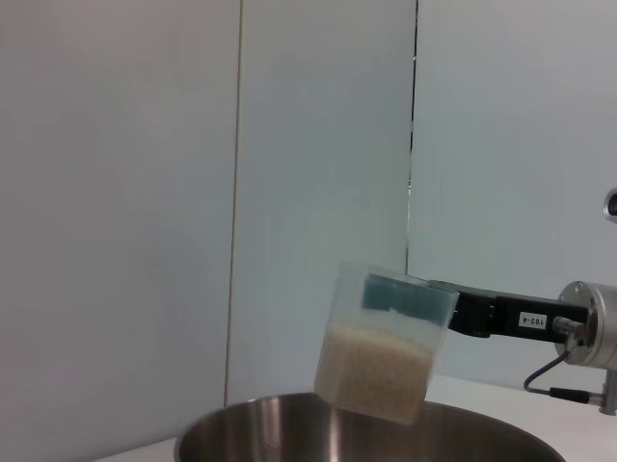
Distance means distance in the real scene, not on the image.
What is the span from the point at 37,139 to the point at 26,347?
17.2 cm

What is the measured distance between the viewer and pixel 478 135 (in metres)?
0.912

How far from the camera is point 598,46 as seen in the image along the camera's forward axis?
31.74 inches

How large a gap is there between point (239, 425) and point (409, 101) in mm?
726

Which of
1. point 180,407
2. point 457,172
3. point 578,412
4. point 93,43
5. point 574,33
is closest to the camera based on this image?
point 93,43

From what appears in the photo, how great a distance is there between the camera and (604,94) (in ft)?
2.609

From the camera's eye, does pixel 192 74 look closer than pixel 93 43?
No

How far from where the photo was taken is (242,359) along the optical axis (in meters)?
0.677

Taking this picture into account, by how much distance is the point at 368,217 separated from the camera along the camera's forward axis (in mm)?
886

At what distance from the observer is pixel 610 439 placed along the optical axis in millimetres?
637

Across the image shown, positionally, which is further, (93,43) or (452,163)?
(452,163)

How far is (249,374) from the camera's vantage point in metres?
0.686

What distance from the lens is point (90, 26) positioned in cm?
52.5

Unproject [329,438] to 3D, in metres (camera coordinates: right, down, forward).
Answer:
(0.019, 0.146, 0.418)

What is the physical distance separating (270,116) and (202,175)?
135mm

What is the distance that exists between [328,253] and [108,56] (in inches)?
15.34

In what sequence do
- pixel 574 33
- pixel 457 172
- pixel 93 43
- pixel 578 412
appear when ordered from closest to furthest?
1. pixel 93 43
2. pixel 578 412
3. pixel 574 33
4. pixel 457 172

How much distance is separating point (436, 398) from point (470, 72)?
504 millimetres

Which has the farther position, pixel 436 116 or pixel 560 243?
pixel 436 116

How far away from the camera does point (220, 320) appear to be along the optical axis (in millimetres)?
650

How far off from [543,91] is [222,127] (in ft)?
1.594

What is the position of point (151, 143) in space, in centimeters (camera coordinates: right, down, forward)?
(-14.7, -8.8, 57.8)

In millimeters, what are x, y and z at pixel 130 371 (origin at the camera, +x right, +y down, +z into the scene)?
(-163, 131, 561)
